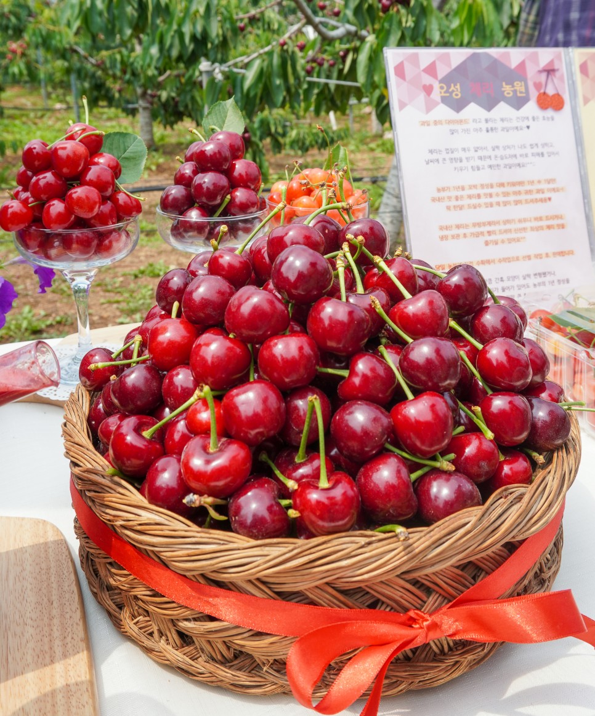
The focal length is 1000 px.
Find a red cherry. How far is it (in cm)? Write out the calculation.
Position in the image: (215, 466)
Endpoints: (182, 465), (250, 466)
Size in the image = √((250 - 182)² + (466 - 465)²) = 68 px
Actual size ≈ 2.5 cm
Depth = focal length · actual size / size in the image = 1000 · 2.5 / 68 = 36.8 cm
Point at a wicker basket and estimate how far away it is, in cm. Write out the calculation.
Position in the image: (307, 571)
Endpoints: (84, 571), (558, 568)
Size in the image = √((558 - 84)² + (571 - 568)²) = 474 px
Actual size ≈ 17.7 cm
Depth = focal length · actual size / size in the image = 1000 · 17.7 / 474 = 37.3 cm
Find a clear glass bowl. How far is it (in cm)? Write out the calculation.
Position in the image: (78, 270)
Endpoints: (68, 385), (81, 229)
Size in the image = √((81 - 68)² + (385 - 229)²) = 157 px
Actual size ≈ 9.4 cm
Depth = focal length · actual size / size in the image = 1000 · 9.4 / 157 = 59.9 cm
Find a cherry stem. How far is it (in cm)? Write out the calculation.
Position in the image: (320, 441)
Endpoints: (315, 395), (324, 487)
Size in the image = √((324 - 315)² + (487 - 395)²) = 92 px
Actual size ≈ 3.3 cm
Depth = focal length · actual size / size in the image = 1000 · 3.3 / 92 = 35.9 cm
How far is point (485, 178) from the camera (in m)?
0.78
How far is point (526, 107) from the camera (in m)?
0.80
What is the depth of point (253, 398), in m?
0.37
